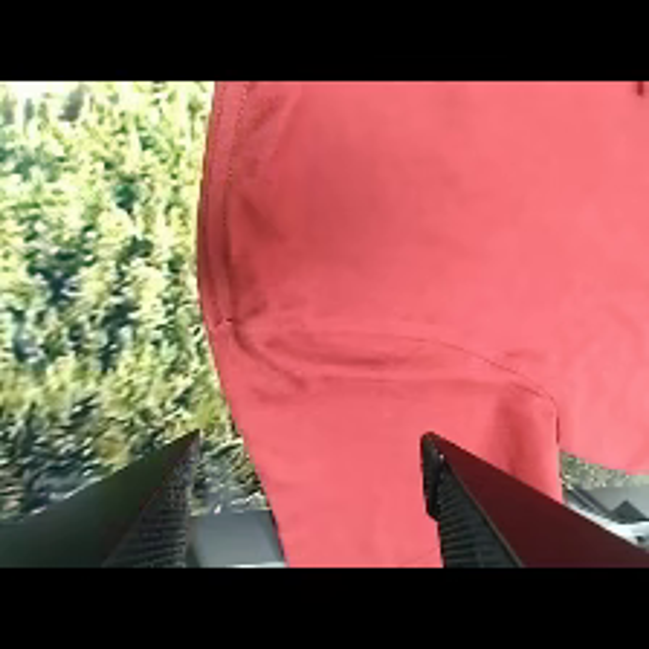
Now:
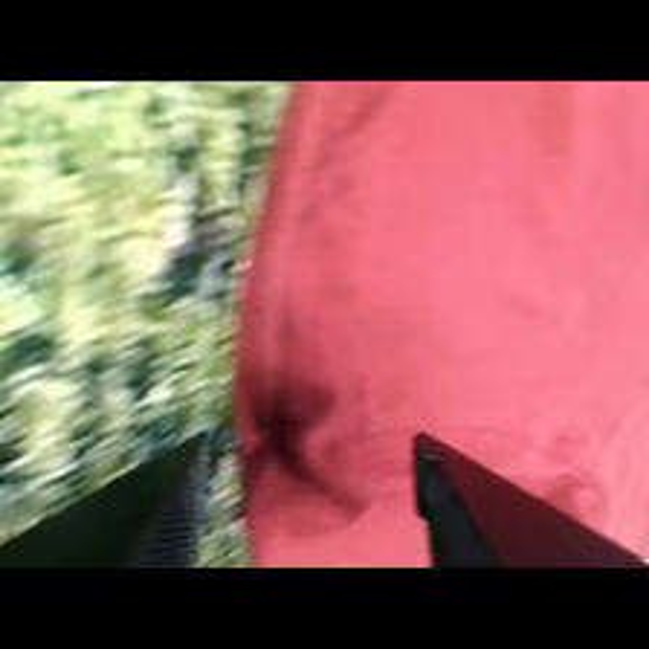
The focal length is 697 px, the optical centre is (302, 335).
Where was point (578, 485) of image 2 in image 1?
[541, 400]
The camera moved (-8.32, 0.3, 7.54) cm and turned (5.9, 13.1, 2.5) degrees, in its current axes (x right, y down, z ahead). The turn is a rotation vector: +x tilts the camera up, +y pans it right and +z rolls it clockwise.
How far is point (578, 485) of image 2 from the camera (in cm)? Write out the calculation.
Same point in image 1: (541, 400)
Lens distortion: small
Without the rotation = (541, 400) rotated by (-5.9, -13.1, -2.5) degrees = (379, 462)
Parallax in x = 379 - 578 = -199 px
Pixels from centre = 379 - 302 = 77 px
Depth = (focal length × move right - pixels from centre × move ahead) / parallax = (697 × (-8.32) - 77 × 7.54) / (-199) = (-5799.04 - 580.58) / (-199) = -6379.62 / (-199) = 32.1 cm
